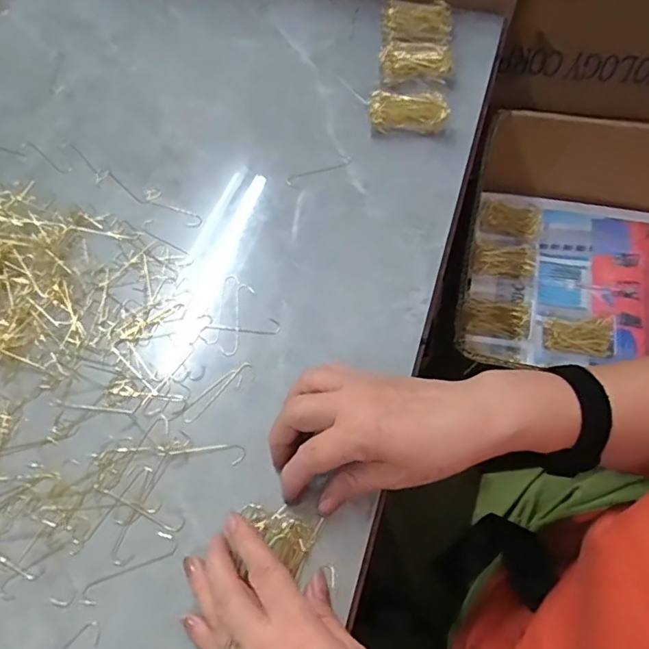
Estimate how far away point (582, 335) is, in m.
0.598
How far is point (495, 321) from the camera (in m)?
0.609
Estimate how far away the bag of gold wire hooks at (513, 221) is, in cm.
67.9
